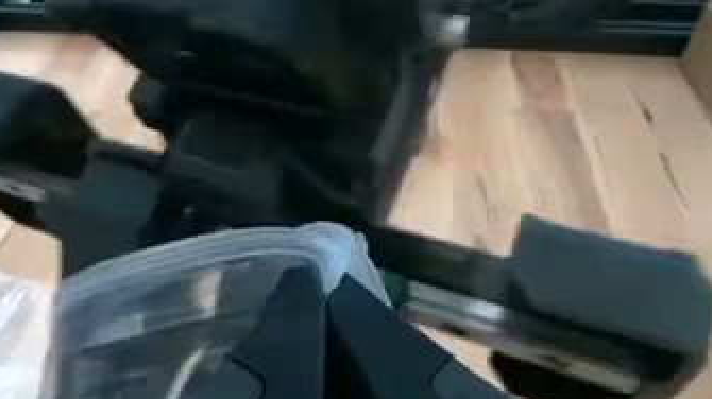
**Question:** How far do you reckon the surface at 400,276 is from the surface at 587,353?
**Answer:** About 1.5 inches.

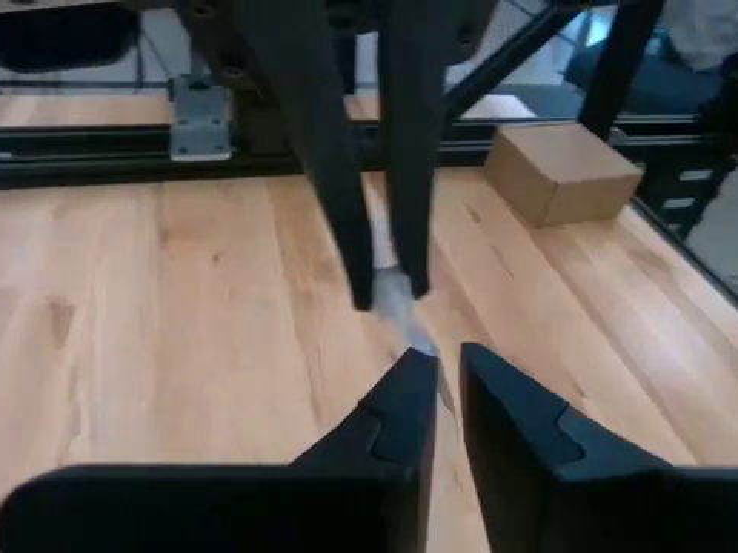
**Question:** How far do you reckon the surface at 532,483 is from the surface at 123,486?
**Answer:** About 1.9 inches.

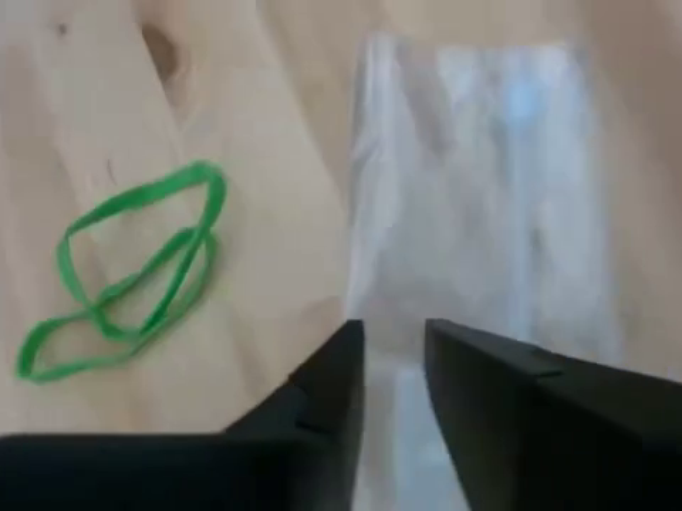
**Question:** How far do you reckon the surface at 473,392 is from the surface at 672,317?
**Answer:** About 4.2 inches.

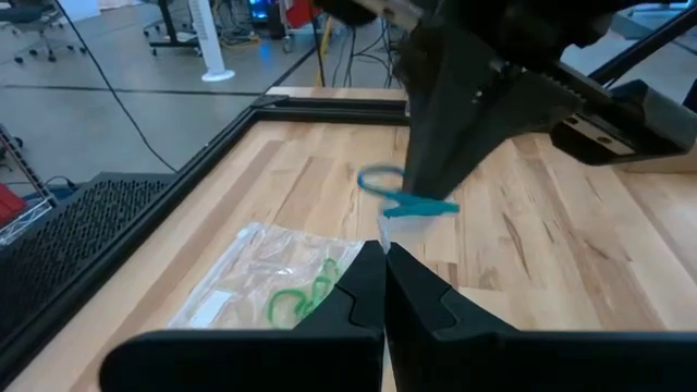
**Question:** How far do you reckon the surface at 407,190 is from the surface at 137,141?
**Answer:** About 105.5 inches.

